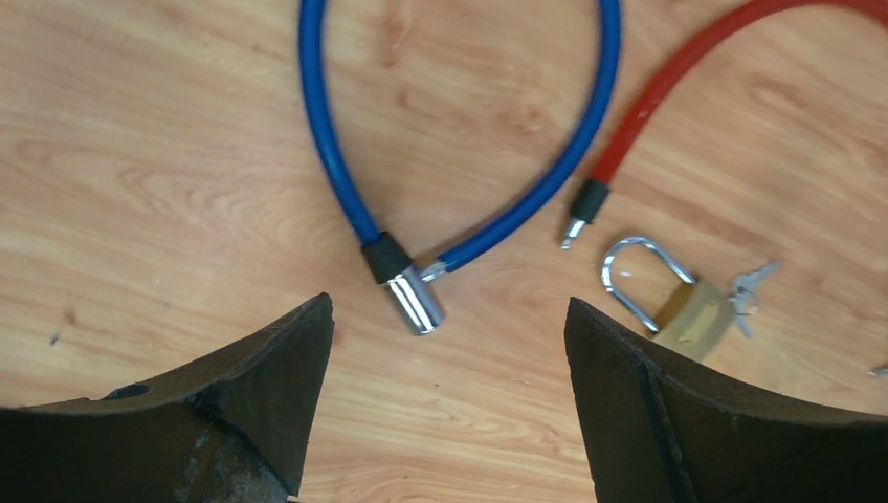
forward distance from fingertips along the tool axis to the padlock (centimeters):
8.6
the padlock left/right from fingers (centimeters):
17.1 to the right
